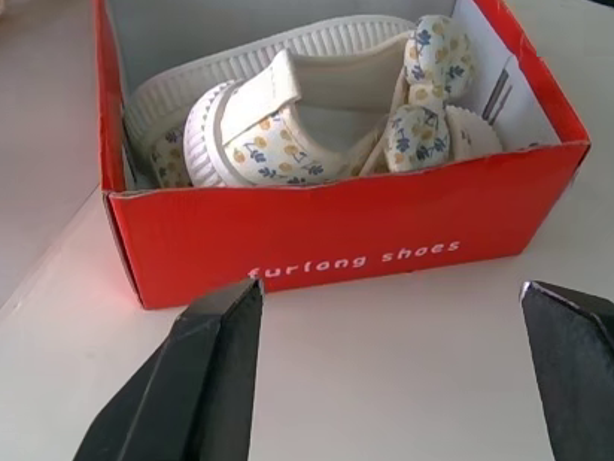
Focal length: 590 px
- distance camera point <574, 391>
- 3.0 in
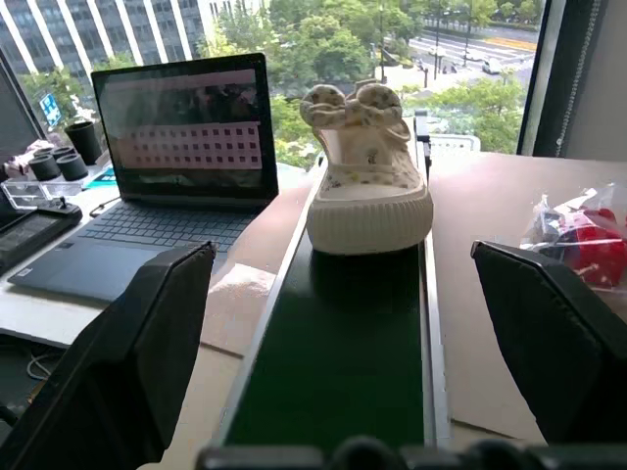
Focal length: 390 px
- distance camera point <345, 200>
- 10.6 in
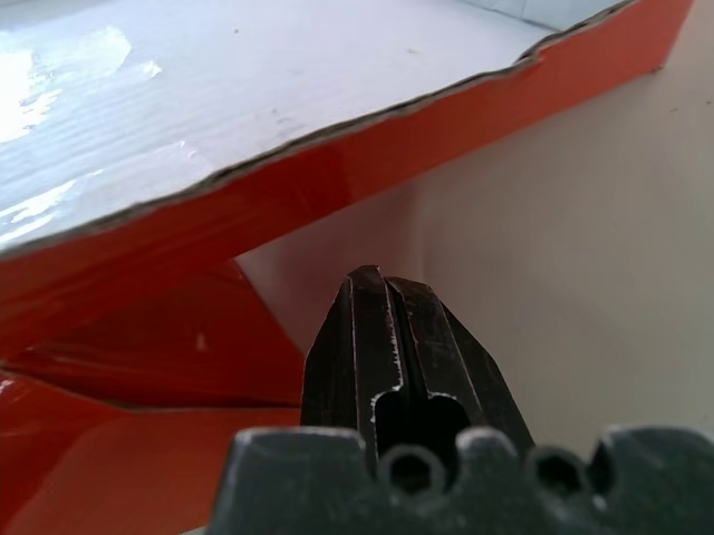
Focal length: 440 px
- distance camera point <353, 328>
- 2.7 in
